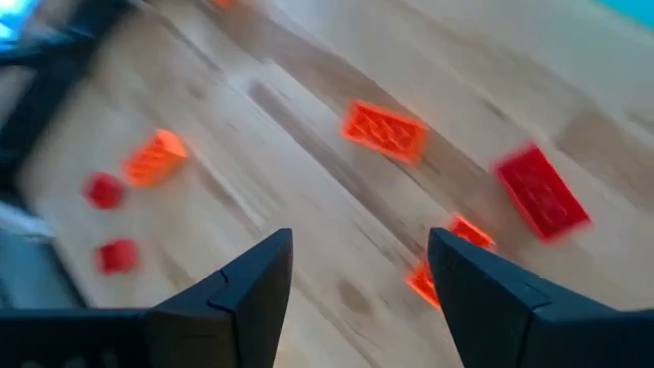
Sweeping your eyes left to right across the picture, which one do you see second, the red block @ (548, 204) or the orange block @ (386, 132)? the red block
Making a two-panel strip of the red block @ (548, 204) and the orange block @ (386, 132) arranged as they are in the photo, which panel goes on the right, the red block @ (548, 204) or the orange block @ (386, 132)? the red block
If this photo were flipped upside down, would the red block @ (548, 204) appear above the orange block @ (386, 132)? yes
